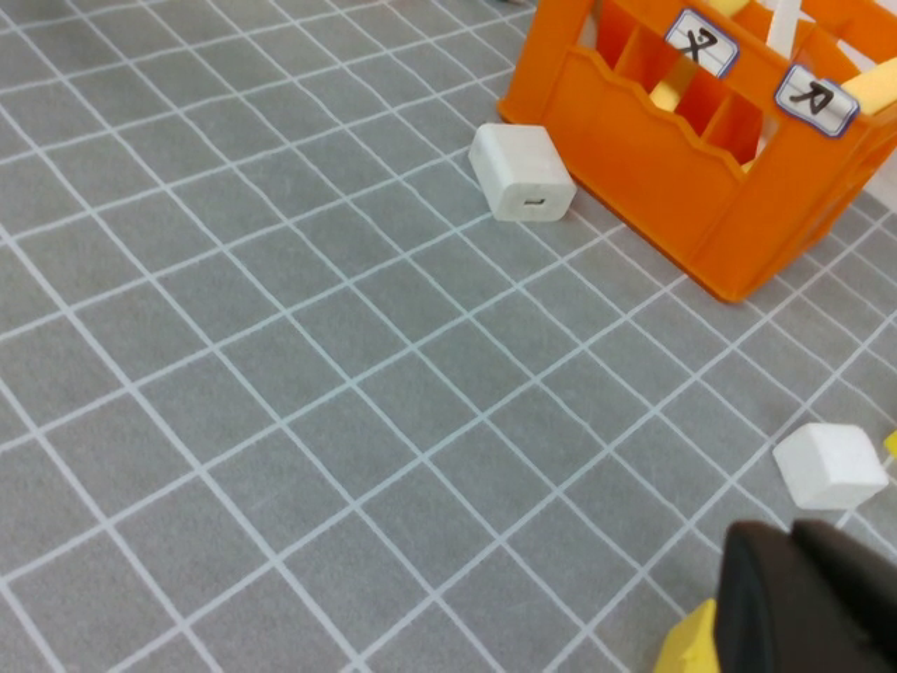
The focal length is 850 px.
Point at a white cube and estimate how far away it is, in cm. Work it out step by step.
Location: (831, 466)
Endpoints: (786, 487), (872, 446)
Size in pixels = √((872 - 786)² + (487 - 446)²) = 95 px
True size ≈ 4.5 cm
Depth = focal length × true size / size in pixels = 850 × 4.5 / 95 = 40.3 cm
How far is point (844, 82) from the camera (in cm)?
45.8
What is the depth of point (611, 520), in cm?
37.5
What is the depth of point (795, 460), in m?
0.411
